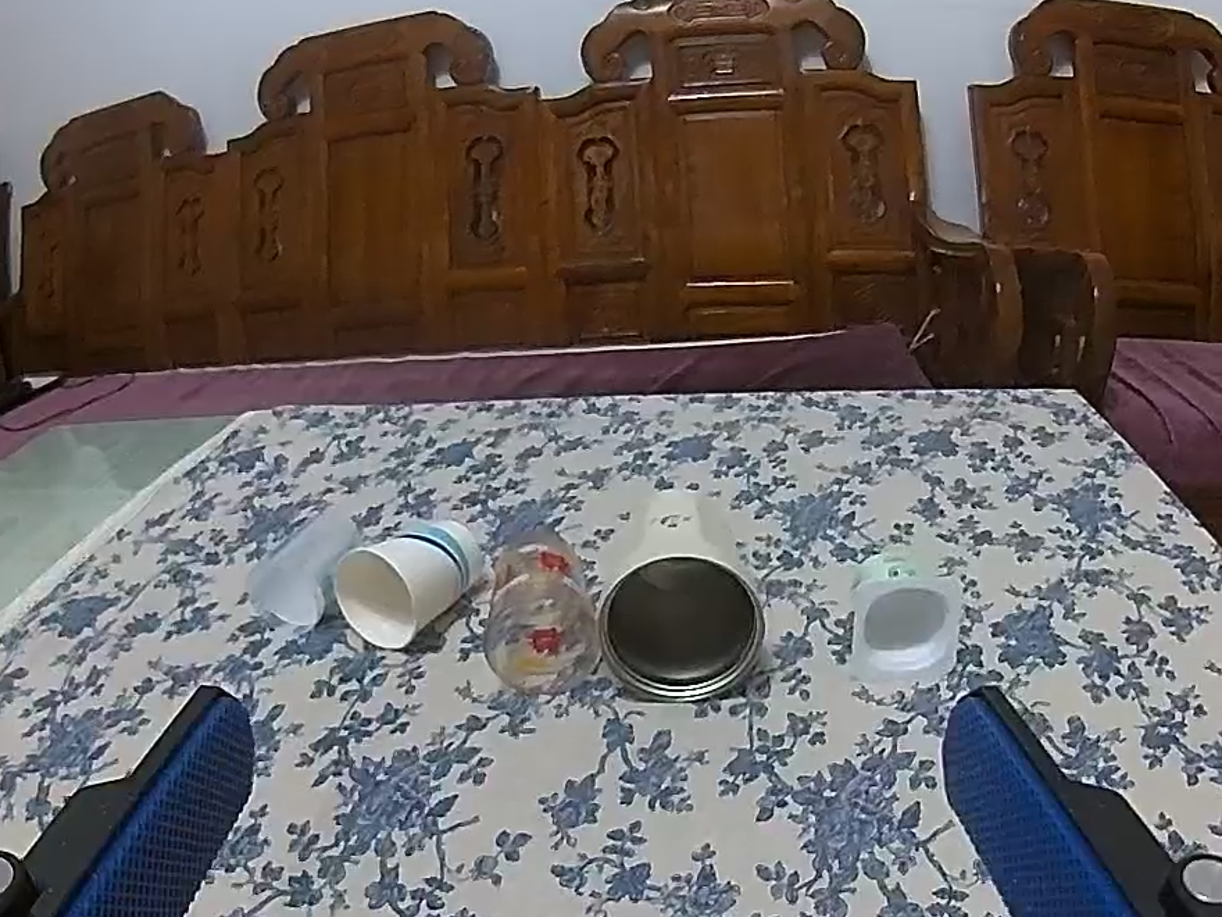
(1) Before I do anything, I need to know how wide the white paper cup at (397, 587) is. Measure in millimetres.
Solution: 60 mm
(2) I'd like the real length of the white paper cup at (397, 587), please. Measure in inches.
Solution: 4.0 in
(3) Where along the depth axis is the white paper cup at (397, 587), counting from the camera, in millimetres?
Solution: 525 mm
